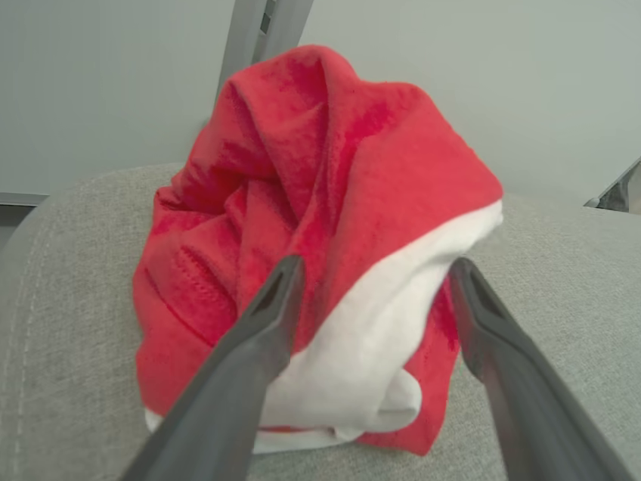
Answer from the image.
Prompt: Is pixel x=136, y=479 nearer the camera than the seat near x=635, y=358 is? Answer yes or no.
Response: yes

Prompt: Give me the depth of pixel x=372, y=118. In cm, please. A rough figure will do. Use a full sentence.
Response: The camera is separated from pixel x=372, y=118 by 11 cm.

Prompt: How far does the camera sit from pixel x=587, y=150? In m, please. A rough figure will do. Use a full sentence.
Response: Pixel x=587, y=150 lies at roughly 0.78 m from the camera.

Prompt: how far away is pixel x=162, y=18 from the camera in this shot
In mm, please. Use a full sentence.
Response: Measured from the camera, pixel x=162, y=18 is 400 mm away.

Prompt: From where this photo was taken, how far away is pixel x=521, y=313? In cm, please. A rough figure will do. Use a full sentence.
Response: The camera is separated from pixel x=521, y=313 by 23 cm.

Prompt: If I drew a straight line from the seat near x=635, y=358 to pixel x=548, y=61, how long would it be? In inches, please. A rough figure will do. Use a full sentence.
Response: Between the seat near x=635, y=358 and pixel x=548, y=61, the distance is 21 in.

